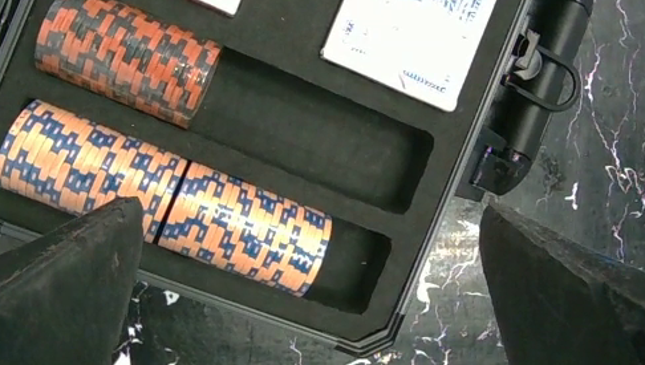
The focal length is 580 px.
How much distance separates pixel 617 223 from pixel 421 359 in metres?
0.145

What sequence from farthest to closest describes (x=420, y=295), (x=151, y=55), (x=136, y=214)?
(x=420, y=295) → (x=151, y=55) → (x=136, y=214)

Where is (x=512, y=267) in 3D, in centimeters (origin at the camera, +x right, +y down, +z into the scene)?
(4.1, 1.8, 12.5)

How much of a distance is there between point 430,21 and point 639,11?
16.8cm

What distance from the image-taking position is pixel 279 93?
27.2cm

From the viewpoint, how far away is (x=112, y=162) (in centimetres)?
23.0

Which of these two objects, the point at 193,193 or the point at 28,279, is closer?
the point at 28,279

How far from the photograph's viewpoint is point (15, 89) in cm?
23.3

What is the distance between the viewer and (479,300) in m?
0.341

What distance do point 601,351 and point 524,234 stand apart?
0.114ft

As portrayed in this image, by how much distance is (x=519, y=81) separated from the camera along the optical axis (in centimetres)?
30.2

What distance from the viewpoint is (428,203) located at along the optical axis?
0.891 ft

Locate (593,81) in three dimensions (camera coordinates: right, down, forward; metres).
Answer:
(0.161, -0.060, 0.338)

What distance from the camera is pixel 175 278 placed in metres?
0.256

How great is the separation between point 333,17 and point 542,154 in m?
0.162

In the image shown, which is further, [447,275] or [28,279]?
[447,275]

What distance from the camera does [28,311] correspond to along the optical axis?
9.2 centimetres

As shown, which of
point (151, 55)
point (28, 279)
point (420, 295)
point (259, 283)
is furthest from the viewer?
point (420, 295)

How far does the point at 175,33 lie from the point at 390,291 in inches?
5.96

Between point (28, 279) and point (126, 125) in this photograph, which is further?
point (126, 125)

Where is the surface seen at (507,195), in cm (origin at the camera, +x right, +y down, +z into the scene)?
(10.8, 0.7, 33.6)

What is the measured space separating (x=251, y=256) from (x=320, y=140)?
6.9 centimetres

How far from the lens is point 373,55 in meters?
0.250
